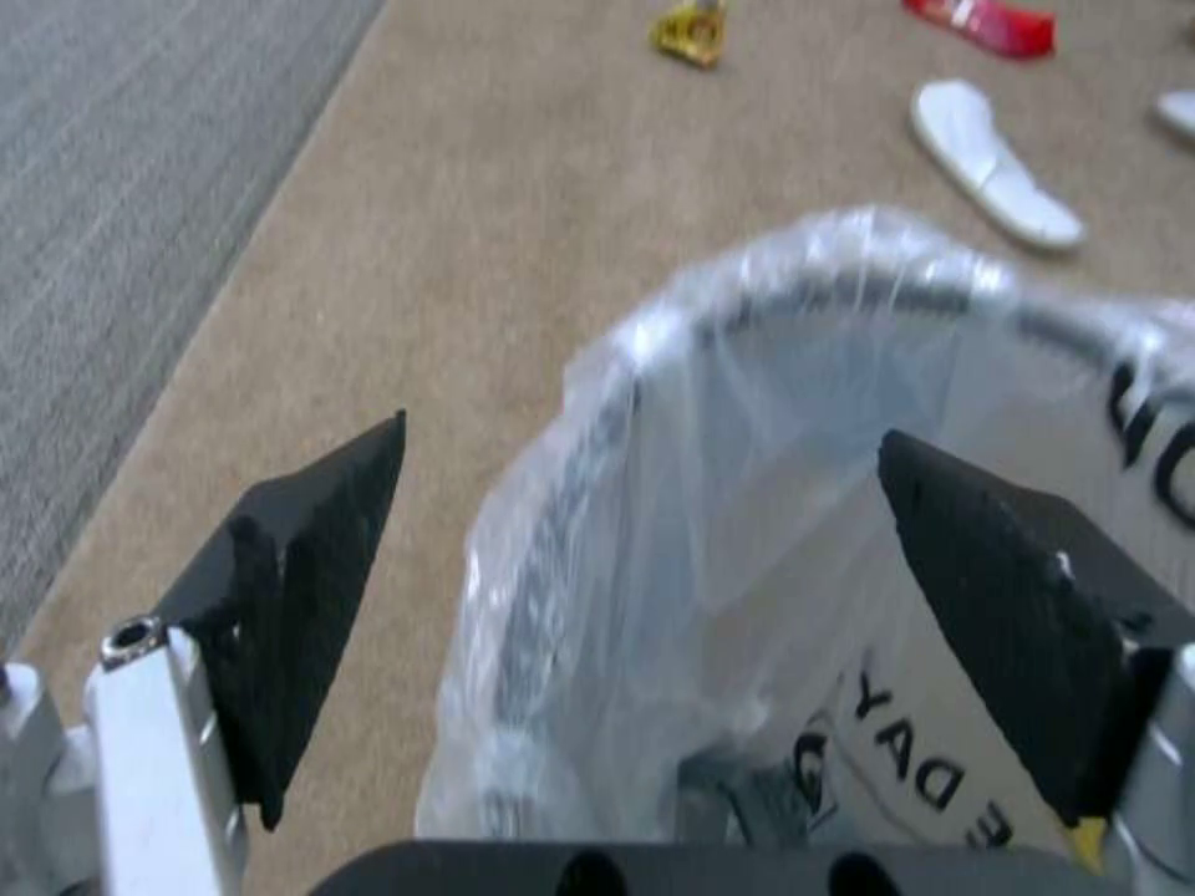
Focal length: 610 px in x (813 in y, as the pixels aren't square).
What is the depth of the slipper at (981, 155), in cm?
66.3
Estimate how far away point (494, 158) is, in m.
0.670
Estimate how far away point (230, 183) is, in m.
0.638
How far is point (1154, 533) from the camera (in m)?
0.171
